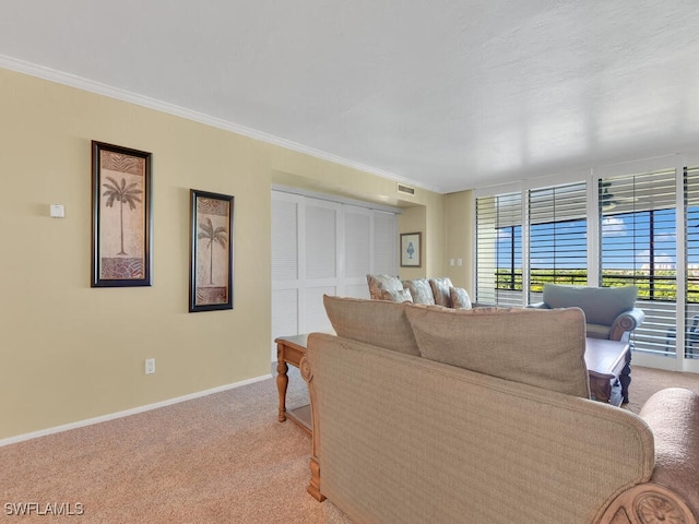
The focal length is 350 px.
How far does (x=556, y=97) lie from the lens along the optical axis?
2617mm

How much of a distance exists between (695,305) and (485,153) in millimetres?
2776

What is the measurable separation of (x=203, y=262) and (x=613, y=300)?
4090mm

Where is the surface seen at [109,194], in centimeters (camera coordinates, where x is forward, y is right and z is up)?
(252, -173, 49)

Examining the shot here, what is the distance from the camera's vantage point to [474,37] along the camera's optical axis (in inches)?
76.4

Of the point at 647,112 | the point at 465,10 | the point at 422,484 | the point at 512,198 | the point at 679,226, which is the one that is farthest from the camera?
the point at 512,198

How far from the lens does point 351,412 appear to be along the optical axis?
56.7 inches

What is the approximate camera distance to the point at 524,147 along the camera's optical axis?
376 centimetres

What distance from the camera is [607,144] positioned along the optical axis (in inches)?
143

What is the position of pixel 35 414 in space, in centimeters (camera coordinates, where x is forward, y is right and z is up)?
(227, -204, -99)

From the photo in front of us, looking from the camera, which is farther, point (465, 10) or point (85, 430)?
point (85, 430)

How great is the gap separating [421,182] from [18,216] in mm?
4619

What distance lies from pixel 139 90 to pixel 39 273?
4.76 feet

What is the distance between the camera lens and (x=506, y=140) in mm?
3541

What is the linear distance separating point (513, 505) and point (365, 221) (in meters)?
4.67

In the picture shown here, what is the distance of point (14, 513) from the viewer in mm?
1579

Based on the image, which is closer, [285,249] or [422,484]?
[422,484]

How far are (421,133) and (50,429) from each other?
3730 millimetres

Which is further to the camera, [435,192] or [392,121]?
[435,192]

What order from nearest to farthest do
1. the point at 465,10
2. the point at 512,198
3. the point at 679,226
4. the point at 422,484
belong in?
the point at 422,484 → the point at 465,10 → the point at 679,226 → the point at 512,198

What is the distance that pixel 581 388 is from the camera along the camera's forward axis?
940 millimetres

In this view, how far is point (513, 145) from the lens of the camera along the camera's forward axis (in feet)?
12.1

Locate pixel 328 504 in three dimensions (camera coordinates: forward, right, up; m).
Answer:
(1.62, -0.10, -1.13)
